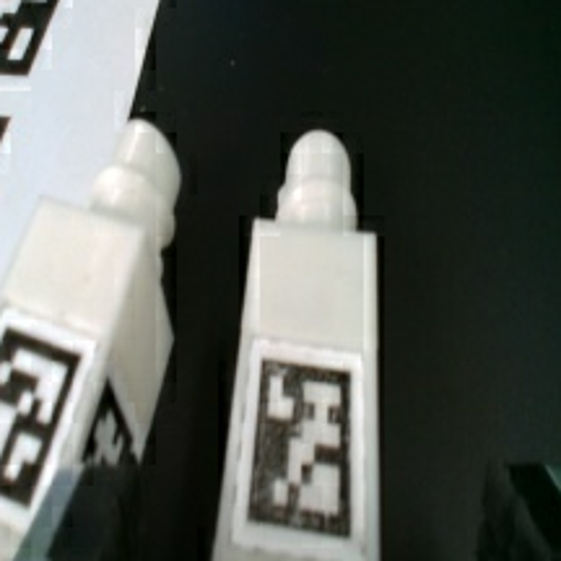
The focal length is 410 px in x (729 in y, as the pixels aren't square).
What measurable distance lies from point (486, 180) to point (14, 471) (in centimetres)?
14.6

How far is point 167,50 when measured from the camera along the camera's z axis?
0.576 feet

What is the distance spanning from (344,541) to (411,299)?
0.220ft

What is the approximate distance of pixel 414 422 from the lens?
0.114 metres

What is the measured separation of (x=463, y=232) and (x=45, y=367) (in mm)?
123

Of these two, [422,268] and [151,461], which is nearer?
[151,461]

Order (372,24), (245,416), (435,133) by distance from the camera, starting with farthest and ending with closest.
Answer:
(372,24) > (435,133) > (245,416)

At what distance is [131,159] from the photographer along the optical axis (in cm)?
11.9

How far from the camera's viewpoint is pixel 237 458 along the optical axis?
7.9cm

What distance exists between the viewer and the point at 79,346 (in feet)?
0.285

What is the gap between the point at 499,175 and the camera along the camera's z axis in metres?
0.146

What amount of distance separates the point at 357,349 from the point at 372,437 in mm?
12

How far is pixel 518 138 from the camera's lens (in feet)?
0.499

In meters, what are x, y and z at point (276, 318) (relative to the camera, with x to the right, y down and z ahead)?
(-0.001, 0.005, 0.091)

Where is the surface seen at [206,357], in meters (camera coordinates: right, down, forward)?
(-0.022, 0.013, 0.123)

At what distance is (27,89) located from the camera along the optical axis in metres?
0.166

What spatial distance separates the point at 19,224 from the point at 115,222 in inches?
2.52

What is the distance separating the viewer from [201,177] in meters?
0.149

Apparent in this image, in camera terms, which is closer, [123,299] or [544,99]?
[123,299]

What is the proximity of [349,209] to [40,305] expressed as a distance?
0.076 meters

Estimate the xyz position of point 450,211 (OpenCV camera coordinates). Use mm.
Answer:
(59, -13, 141)

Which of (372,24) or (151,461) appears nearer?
(151,461)

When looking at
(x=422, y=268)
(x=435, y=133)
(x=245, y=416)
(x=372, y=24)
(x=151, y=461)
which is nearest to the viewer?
(x=245, y=416)
